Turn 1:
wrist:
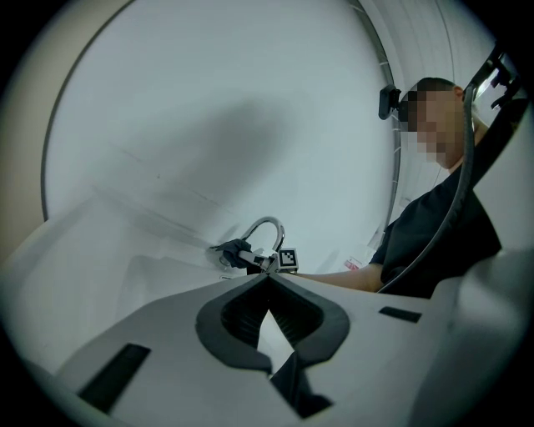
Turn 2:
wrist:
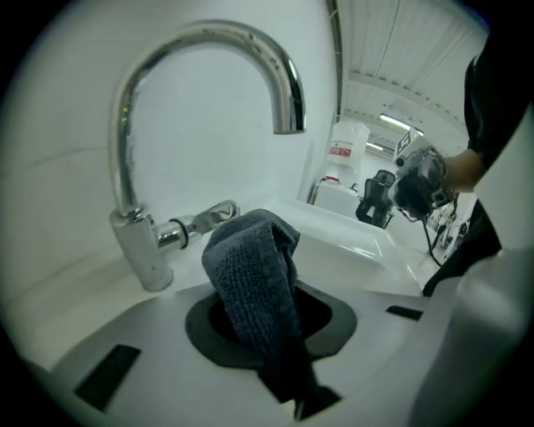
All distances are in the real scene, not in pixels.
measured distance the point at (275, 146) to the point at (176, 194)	386 millimeters
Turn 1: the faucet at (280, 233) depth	415 millimeters
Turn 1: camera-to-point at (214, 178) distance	389 millimeters
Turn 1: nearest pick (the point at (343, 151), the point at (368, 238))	the point at (343, 151)
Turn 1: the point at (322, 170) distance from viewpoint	620 millimeters
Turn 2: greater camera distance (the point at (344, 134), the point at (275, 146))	the point at (344, 134)
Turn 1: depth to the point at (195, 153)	325 millimeters
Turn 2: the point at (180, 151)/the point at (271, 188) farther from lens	the point at (271, 188)
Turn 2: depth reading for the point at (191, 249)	206 millimeters
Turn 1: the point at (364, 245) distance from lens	960 millimeters
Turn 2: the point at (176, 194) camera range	186 millimeters
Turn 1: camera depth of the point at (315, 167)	585 millimeters
